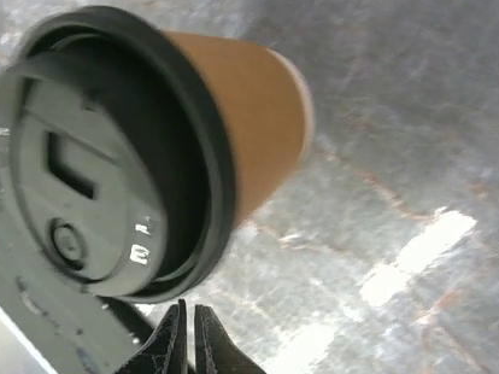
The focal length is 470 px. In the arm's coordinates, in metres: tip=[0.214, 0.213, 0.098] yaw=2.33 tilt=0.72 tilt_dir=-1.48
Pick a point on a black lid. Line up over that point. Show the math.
Black lid: pixel (115, 170)
Spot straight below the gripper: (302, 225)
Error right in the image: about -0.010 m
Error up in the image: about 0.049 m
Image right, in the arm's axes = (cos(yaw), sin(yaw)) = (cos(2.33), sin(2.33)) = (-0.688, 0.725)
Image up, in the arm's axes = (-sin(yaw), cos(yaw)) = (-0.725, -0.688)
Move = error right * image right + error up * image up = -0.010 * (-0.688, 0.725) + 0.049 * (-0.725, -0.688) = (-0.029, -0.041) m
Goal = tip + move = (0.214, 0.213) + (-0.029, -0.041) = (0.185, 0.172) m
Distance to move = sqrt((-0.029)^2 + (-0.041)^2) = 0.050 m
Lined up before moving (within 0.02 m)? 0.050 >= 0.02, so no
